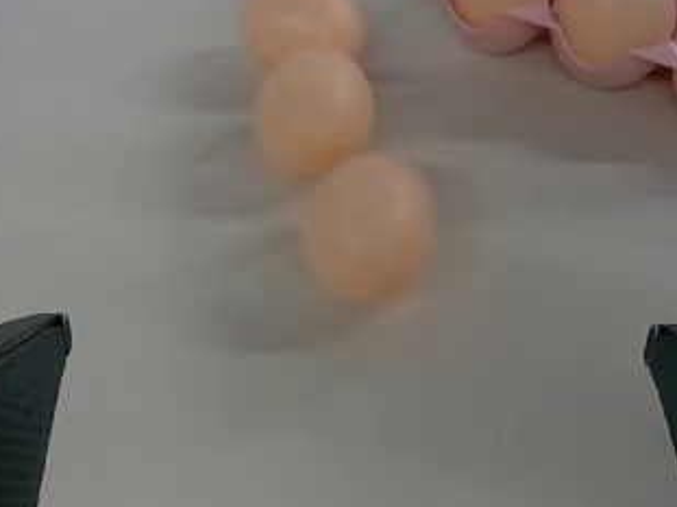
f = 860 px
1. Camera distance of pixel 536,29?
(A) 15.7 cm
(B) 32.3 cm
B
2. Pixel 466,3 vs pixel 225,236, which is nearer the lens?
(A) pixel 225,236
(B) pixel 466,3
A
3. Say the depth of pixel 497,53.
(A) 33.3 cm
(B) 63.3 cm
A
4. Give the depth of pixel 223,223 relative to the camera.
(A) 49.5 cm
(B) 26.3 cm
B
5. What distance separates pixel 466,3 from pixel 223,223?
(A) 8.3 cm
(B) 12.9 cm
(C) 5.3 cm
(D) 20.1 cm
B
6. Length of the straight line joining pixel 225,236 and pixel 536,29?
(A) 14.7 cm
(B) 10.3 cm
A
